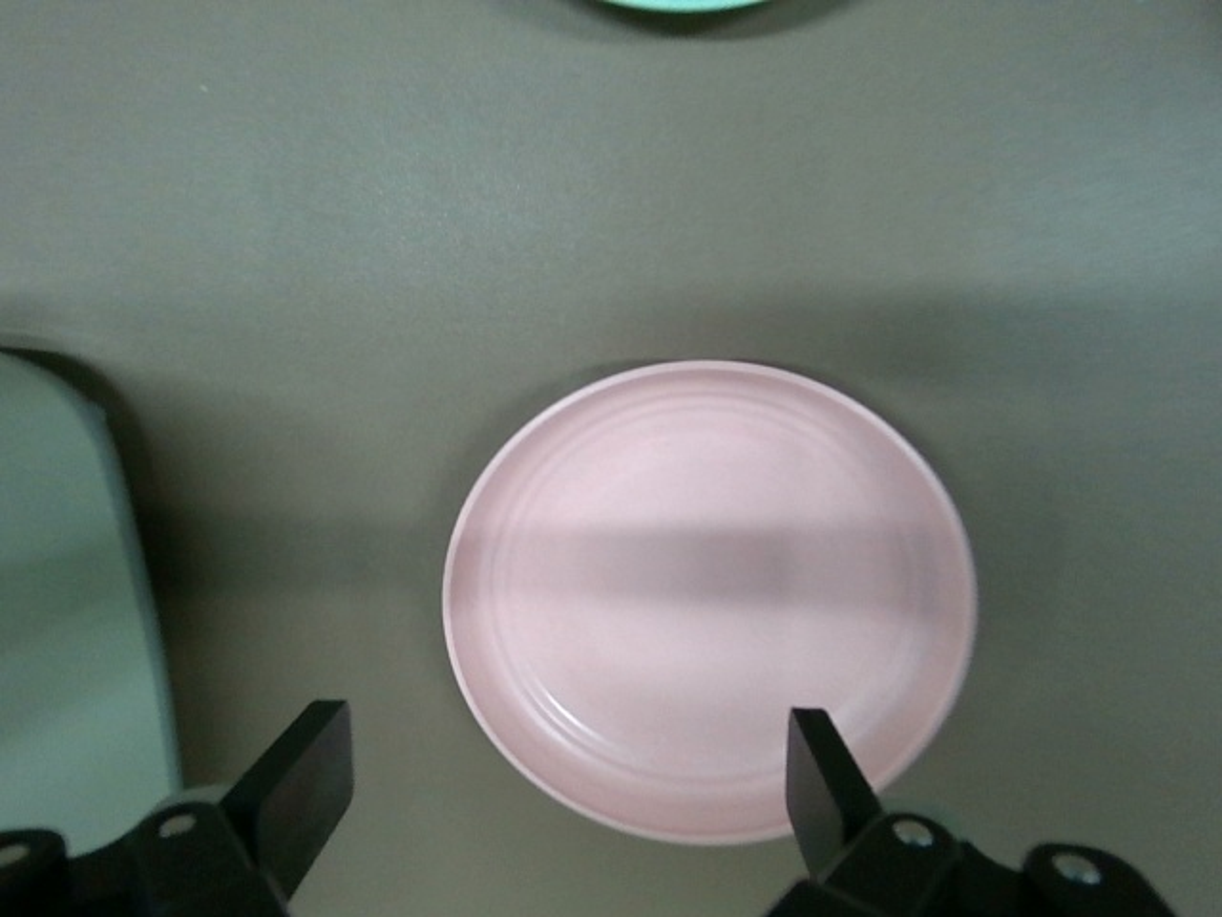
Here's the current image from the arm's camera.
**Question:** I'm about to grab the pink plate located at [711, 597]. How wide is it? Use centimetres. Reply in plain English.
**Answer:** Measured across, the pink plate located at [711, 597] comes to 20.5 centimetres.

